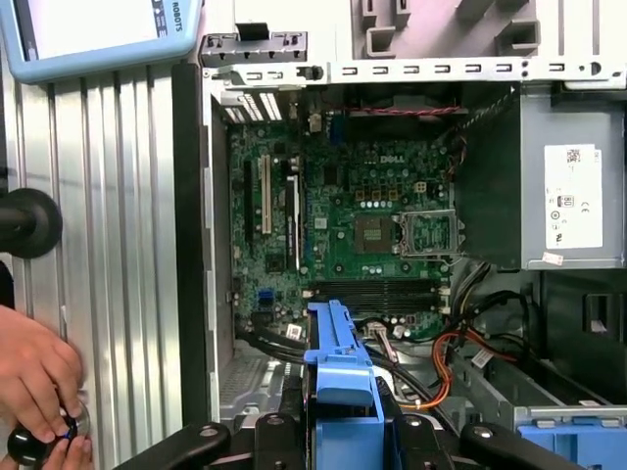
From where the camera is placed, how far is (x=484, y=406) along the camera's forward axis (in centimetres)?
34.4

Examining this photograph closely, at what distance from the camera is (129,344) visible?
1.518 ft

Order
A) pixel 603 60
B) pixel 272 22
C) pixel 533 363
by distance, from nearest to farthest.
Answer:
pixel 603 60 → pixel 533 363 → pixel 272 22

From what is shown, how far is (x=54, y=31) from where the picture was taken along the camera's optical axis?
0.42 metres

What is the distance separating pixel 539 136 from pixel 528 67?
0.05 meters

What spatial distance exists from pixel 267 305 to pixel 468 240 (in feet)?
0.74

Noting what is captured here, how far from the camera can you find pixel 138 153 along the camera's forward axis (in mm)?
453

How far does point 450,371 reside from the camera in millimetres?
416

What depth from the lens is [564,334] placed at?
396 millimetres

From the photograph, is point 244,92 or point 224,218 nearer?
point 244,92

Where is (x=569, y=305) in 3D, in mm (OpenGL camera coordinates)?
(260, -67, -390)

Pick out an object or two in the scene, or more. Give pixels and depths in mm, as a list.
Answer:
- blue rail (338, 357): 135 mm

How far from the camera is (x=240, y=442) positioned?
0.11 metres

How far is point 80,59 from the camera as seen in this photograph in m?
0.42

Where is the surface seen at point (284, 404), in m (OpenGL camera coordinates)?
(-0.009, -0.054, -0.126)

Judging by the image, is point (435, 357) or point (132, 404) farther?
point (132, 404)

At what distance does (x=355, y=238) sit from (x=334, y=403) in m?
0.32

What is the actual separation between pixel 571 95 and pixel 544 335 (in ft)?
0.89
